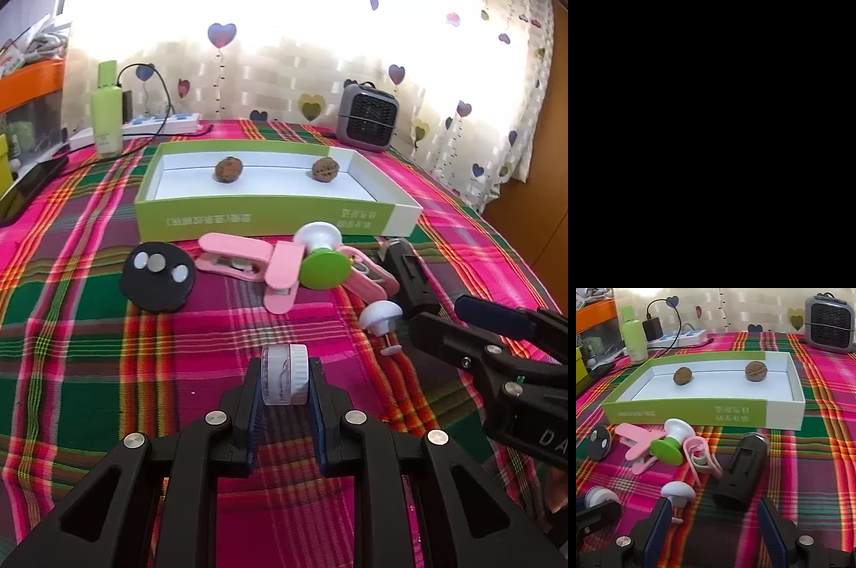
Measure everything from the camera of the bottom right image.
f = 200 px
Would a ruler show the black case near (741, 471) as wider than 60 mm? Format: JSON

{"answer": false}

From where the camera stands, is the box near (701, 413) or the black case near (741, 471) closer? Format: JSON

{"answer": "black case"}

